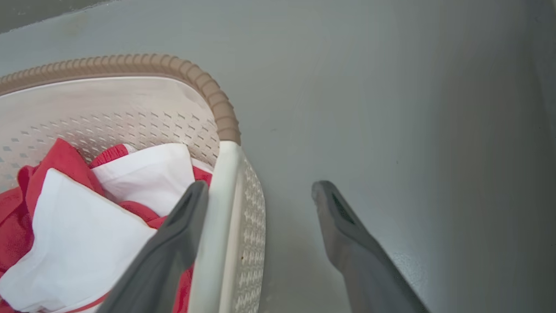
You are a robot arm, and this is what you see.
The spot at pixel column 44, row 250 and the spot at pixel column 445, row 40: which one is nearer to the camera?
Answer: spot at pixel column 44, row 250
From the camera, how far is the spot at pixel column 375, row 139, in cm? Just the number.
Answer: 24.2
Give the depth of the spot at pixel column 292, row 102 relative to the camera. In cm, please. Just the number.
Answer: 26.9
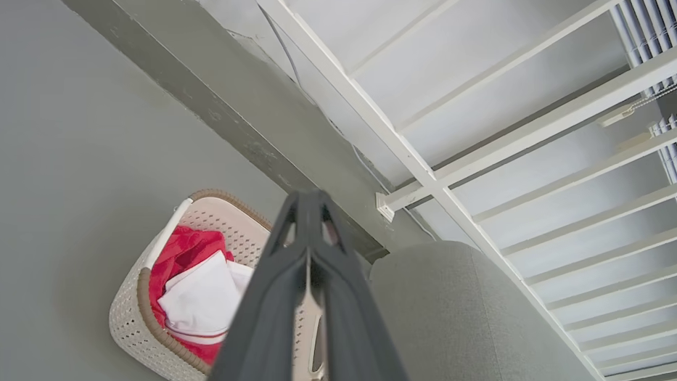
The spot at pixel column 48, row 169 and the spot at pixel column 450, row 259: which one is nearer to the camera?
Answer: spot at pixel column 48, row 169
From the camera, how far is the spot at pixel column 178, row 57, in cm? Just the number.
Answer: 65.7
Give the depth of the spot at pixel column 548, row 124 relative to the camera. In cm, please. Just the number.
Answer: 88.2
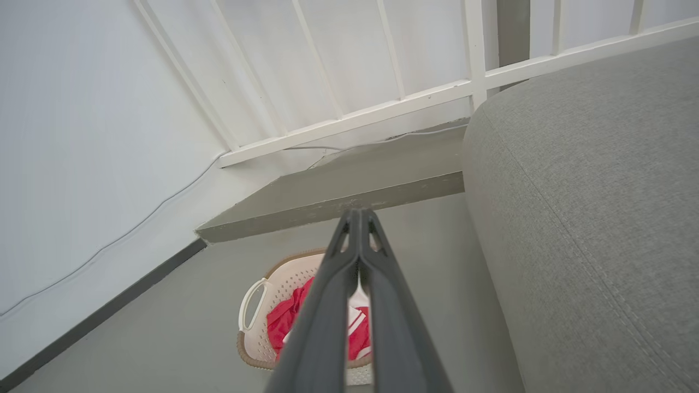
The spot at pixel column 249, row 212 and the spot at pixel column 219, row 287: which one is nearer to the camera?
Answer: spot at pixel column 219, row 287
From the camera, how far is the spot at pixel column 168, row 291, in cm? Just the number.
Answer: 86.7
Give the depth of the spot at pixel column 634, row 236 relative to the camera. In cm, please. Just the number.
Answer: 18.5
